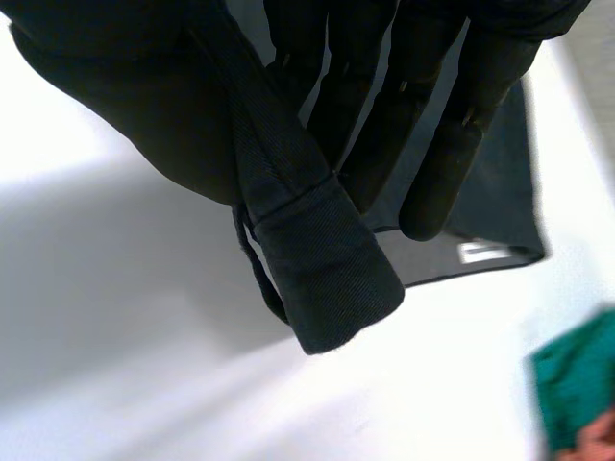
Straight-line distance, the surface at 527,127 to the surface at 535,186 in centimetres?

7.9

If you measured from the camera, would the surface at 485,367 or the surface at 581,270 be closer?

surface at 485,367

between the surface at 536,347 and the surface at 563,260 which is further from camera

surface at 563,260

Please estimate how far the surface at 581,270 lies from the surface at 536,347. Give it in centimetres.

16.1

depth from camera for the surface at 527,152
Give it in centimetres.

45.2

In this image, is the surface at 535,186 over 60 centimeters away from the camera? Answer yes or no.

no

